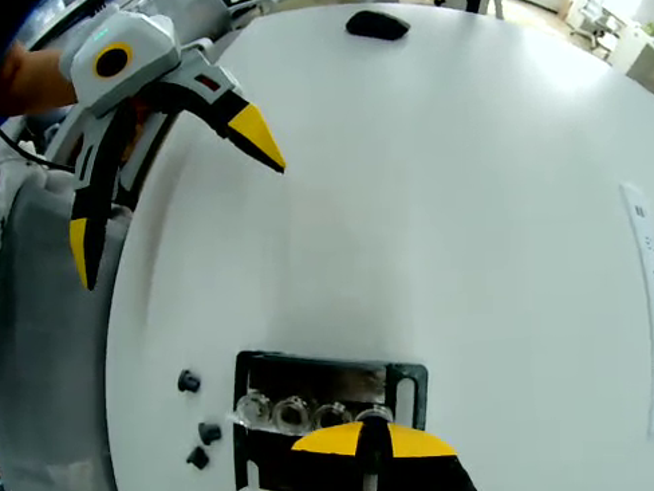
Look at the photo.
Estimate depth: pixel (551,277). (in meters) It's roughly 0.179m from the lens.
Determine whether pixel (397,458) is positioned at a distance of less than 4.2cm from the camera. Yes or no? no
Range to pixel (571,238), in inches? Somewhere near 7.4in.
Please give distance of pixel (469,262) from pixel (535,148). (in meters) Best guess: 0.166m.
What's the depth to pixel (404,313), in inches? Estimated at 7.4in.
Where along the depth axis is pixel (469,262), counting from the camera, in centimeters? Approximately 19.6cm.
